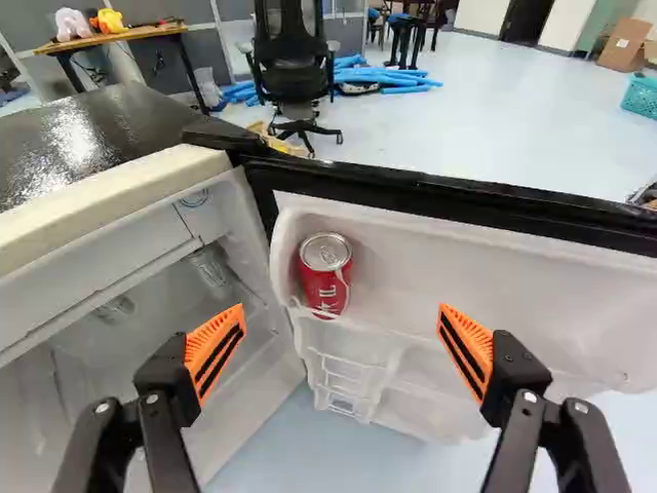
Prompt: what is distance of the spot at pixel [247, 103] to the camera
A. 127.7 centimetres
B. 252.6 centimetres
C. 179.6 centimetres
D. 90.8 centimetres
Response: B

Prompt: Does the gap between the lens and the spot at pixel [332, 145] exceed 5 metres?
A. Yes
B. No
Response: B

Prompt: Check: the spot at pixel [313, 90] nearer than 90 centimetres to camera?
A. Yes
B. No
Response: B

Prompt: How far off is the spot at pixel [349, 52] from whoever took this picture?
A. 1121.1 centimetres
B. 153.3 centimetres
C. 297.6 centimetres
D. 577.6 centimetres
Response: C

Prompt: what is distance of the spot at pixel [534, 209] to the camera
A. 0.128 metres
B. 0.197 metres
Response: B

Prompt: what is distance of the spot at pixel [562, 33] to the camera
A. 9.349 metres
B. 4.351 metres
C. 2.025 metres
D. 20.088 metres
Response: B

